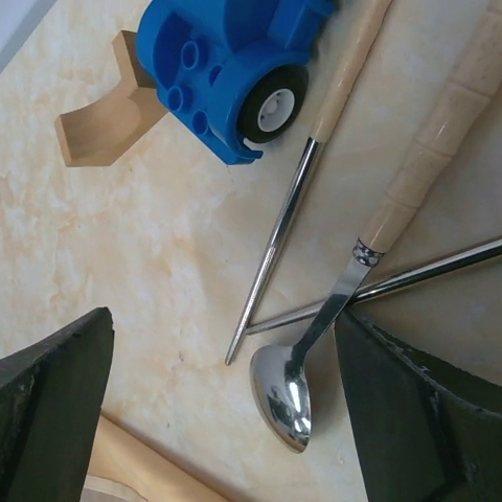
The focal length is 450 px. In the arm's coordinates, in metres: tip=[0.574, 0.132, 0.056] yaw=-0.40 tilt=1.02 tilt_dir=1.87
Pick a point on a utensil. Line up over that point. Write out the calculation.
Utensil: pixel (450, 126)
Going straight down, the gripper lands at: (282, 300)
Error right in the picture ≈ 0.058 m
Error up in the picture ≈ 0.058 m
Picture right, in the arm's axes = (cos(yaw), sin(yaw)) = (cos(-0.40), sin(-0.40)) = (0.921, -0.389)
Picture up, in the arm's axes = (-sin(yaw), cos(yaw)) = (0.389, 0.921)
Move = error right × picture right + error up × picture up = 0.058 × (0.921, -0.389) + 0.058 × (0.389, 0.921) = (0.076, 0.031) m
Goal = tip + move = (0.574, 0.132) + (0.076, 0.031) = (0.650, 0.163) m
Length of the move = √(0.076² + 0.031²) = 0.082 m
Lined up before moving (within 0.02 m)? 0.082 ≥ 0.02, so no
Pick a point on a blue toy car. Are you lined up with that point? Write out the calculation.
Blue toy car: pixel (222, 47)
Going straight down, the gripper lands at: (282, 300)
Error right in the picture ≈ -0.002 m
Error up in the picture ≈ 0.084 m
Picture right, in the arm's axes = (cos(yaw), sin(yaw)) = (cos(-0.40), sin(-0.40)) = (0.921, -0.389)
Picture up, in the arm's axes = (-sin(yaw), cos(yaw)) = (0.389, 0.921)
Move = error right × picture right + error up × picture up = -0.002 × (0.921, -0.389) + 0.084 × (0.389, 0.921) = (0.031, 0.078) m
Goal = tip + move = (0.574, 0.132) + (0.031, 0.078) = (0.605, 0.210) m
Length of the move = √(0.031² + 0.078²) = 0.084 m
Lined up (within 0.02 m)? 0.084 ≥ 0.02, so no
